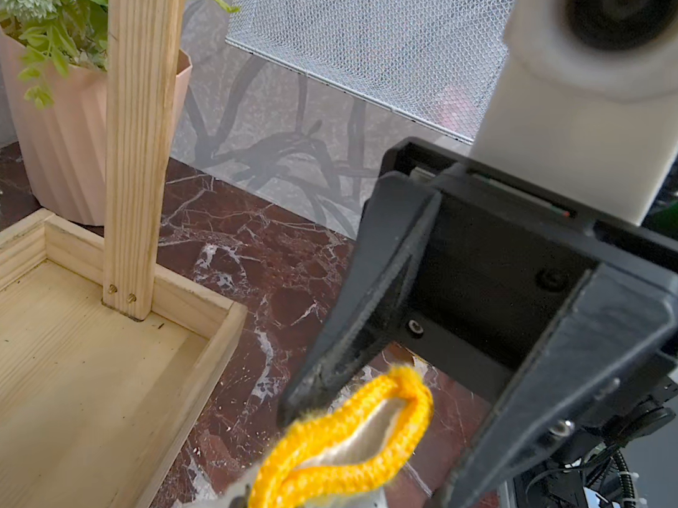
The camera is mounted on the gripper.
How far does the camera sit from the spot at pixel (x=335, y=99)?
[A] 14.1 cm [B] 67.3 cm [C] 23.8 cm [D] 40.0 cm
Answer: B
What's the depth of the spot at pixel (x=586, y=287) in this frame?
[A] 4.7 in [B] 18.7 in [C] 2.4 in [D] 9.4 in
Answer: A
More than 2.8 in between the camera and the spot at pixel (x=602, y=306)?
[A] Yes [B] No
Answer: A
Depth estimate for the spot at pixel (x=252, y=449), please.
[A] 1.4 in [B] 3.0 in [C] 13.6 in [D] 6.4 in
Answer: C
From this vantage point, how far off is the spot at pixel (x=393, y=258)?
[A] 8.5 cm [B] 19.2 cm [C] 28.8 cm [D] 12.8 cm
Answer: D
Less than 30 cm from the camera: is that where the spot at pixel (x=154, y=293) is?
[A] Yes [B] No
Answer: B
